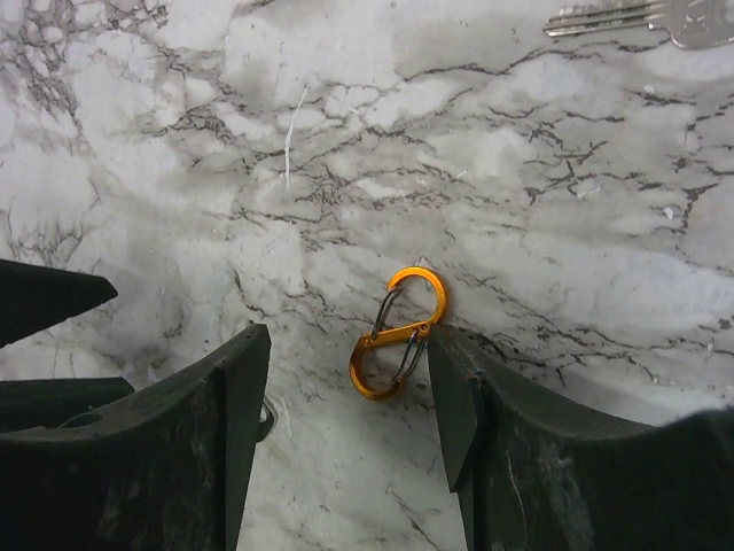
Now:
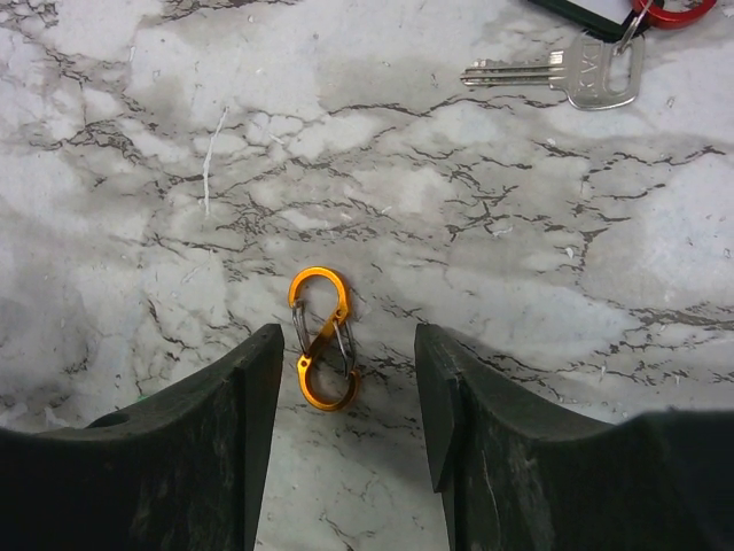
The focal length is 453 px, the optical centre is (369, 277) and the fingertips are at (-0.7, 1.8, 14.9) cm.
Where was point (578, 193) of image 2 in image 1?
[681, 145]
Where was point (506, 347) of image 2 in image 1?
[590, 319]
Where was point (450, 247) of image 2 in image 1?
[528, 211]
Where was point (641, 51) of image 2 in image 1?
out of view
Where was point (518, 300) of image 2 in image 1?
[606, 267]
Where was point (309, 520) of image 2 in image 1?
[375, 492]
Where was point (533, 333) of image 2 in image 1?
[623, 304]
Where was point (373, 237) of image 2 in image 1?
[446, 203]
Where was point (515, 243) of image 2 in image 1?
[603, 205]
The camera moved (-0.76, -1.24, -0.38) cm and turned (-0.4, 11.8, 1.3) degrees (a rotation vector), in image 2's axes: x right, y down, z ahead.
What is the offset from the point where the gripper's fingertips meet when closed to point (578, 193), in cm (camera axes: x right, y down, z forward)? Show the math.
Same point in image 1: (681, 145)
Lens distortion: small
Without the rotation = (681, 145) rotated by (0.4, -11.8, -1.3) degrees = (557, 150)
Parallax in y = 150 − 193 = -43 px
Pixels from centre = 150 − 277 = -127 px
Depth = (focal length × move down − pixels from centre × move ahead) / parallax = (453 × (-1.24) − (-127) × (-0.38)) / (-43) = (-561.72 − 48.26) / (-43) = -609.98 / (-43) = 14.2 cm
Right of the camera = (x − centre x) × depth / focal length = (578 − 369) × 14.2 / 453 = 6.6 cm
Down from the camera = (y − centre y) × depth / focal length = (193 − 277) × 14.2 / 453 = -2.6 cm
From the fingertips = (right, down, depth) − fingertips = (6.6, -2.6, 14.2) − (-0.7, 1.8, 14.9) = (7.3, -4.4, -0.7) cm
Between the fingers? no
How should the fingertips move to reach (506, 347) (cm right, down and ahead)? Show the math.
Same point in image 1: (590, 319)
Lens distortion: small
Without the rotation = (590, 319) rotated by (0.4, -11.8, -1.3) degrees = (484, 309)
Parallax in y = 309 − 347 = -38 px
Pixels from centre = 309 − 277 = 32 px
Depth = (focal length × move down − pixels from centre × move ahead) / parallax = (453 × (-1.24) − 32 × (-0.38)) / (-38) = (-561.72 − (-12.16)) / (-38) = -549.56 / (-38) = 14.5 cm
Right of the camera = (x − centre x) × depth / focal length = (506 − 369) × 14.5 / 453 = 4.4 cm
Down from the camera = (y − centre y) × depth / focal length = (347 − 277) × 14.5 / 453 = 2.2 cm
From the fingertips = (right, down, depth) − fingertips = (4.4, 2.2, 14.5) − (-0.7, 1.8, 14.9) = (5.1, 0.4, -0.4) cm
Between the fingers? no
